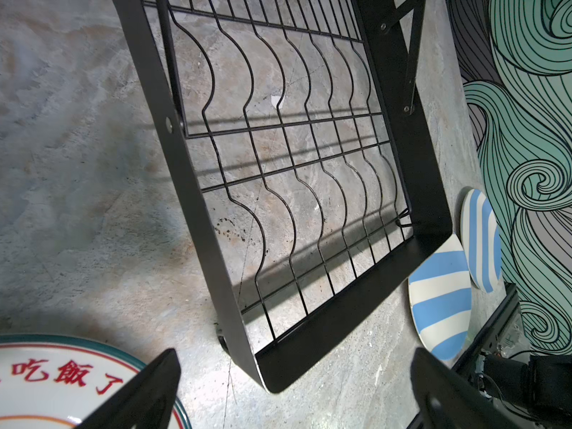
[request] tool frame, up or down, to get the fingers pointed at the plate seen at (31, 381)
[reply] Down
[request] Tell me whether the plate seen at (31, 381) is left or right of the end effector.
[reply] Left
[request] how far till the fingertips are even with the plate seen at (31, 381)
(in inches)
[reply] 0.5 in
